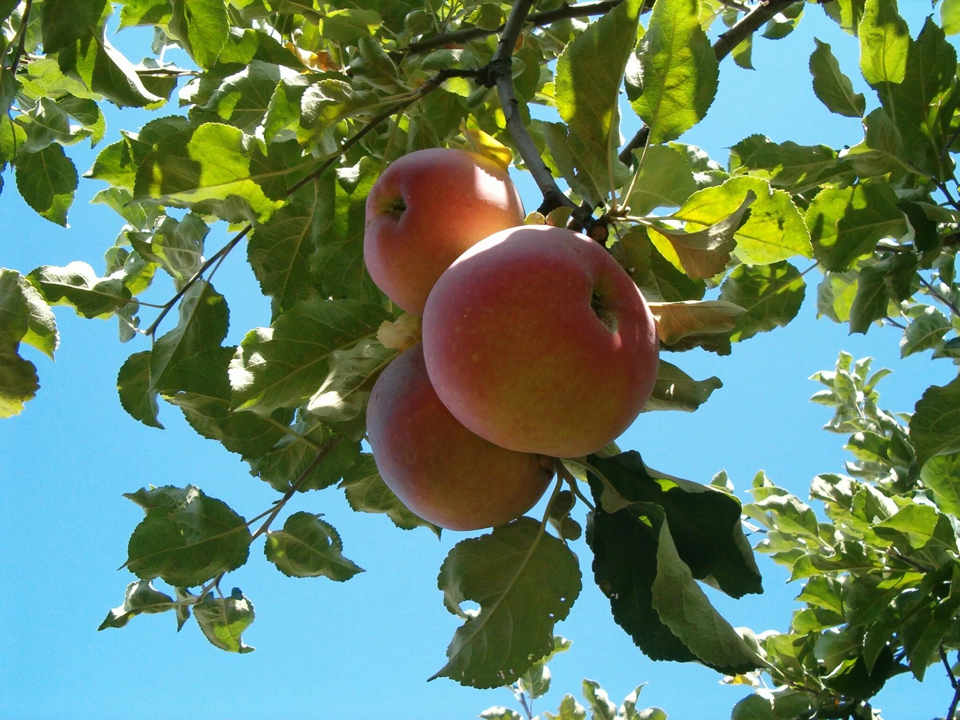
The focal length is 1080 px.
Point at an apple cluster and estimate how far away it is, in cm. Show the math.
Position in the image: (493, 341)
Edge pixels: (462, 151), (522, 513)
Size in the image = sqrt((522 - 462)**2 + (513 - 151)**2) = 367 px
Physical size ~ 11.7 cm
Depth = focal length * physical size / size in the image = 1080 * 11.7 / 367 = 34.4 cm
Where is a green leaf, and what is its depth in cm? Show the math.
Position in the image: (506, 602)
Edge pixels: (471, 686), (538, 523)
Size in the image = sqrt((538 - 471)**2 + (686 - 523)**2) = 176 px
Physical size ~ 6.4 cm
Depth = focal length * physical size / size in the image = 1080 * 6.4 / 176 = 39.3 cm
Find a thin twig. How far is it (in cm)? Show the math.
Position in the image: (296, 486)
Edge pixels: (251, 542), (338, 435)
Size in the image = sqrt((338 - 251)**2 + (542 - 435)**2) = 138 px
Physical size ~ 6.2 cm
Depth = focal length * physical size / size in the image = 1080 * 6.2 / 138 = 48.5 cm
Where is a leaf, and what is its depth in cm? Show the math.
Position in the image: (686, 519)
Edge pixels: (589, 456), (762, 588)
Size in the image = sqrt((762 - 589)**2 + (588 - 456)**2) = 218 px
Physical size ~ 7.6 cm
Depth = focal length * physical size / size in the image = 1080 * 7.6 / 218 = 37.7 cm
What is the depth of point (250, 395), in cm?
39.5
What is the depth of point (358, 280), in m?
0.480
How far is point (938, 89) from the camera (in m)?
0.476
